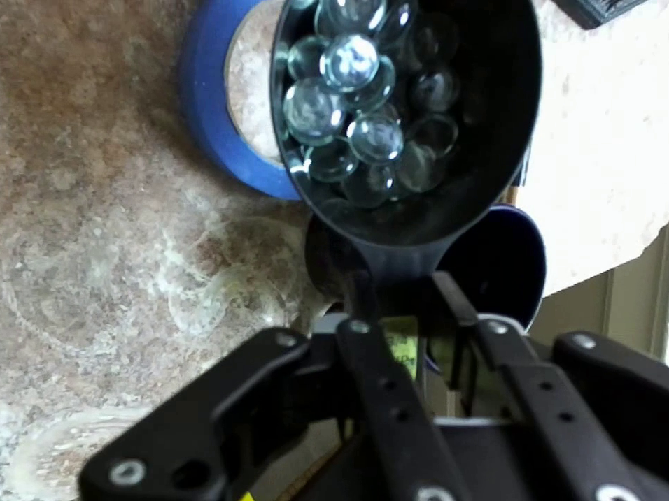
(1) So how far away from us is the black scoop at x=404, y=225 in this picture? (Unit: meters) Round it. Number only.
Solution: 0.17
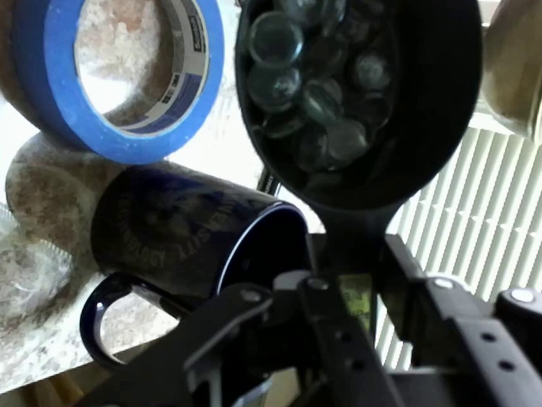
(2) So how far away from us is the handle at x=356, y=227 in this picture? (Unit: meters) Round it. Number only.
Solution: 0.15
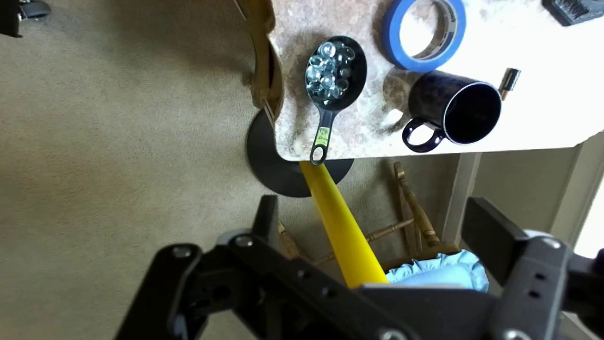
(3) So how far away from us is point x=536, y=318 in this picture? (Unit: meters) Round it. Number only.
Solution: 0.07
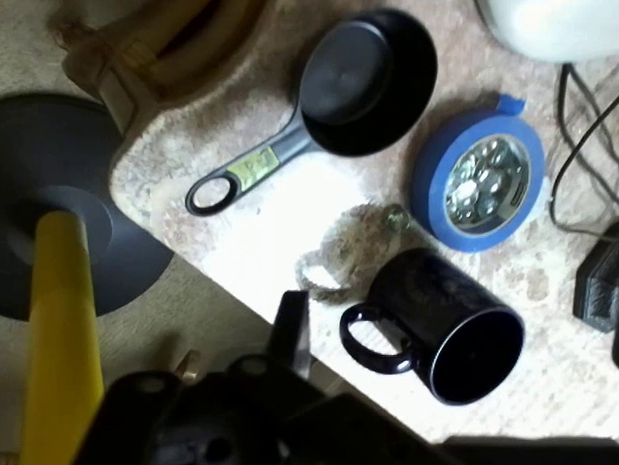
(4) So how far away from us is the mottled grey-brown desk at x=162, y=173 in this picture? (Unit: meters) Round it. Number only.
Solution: 0.35
